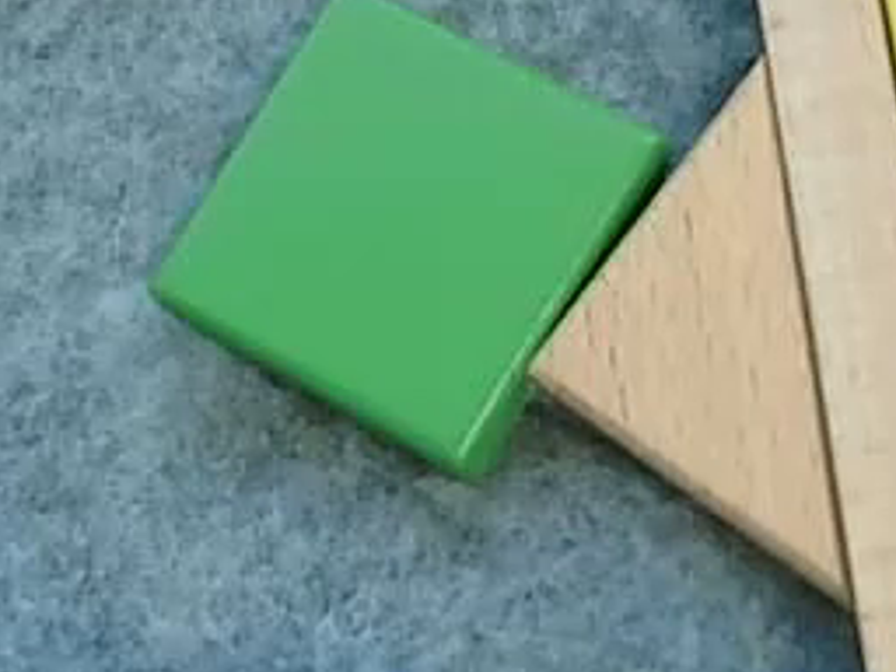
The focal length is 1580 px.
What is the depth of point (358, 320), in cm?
14.5
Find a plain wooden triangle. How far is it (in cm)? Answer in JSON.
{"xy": [712, 341], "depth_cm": 13.8}
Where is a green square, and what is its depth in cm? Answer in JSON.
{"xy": [414, 229], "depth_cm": 14.5}
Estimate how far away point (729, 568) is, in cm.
14.3
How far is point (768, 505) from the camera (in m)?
0.135
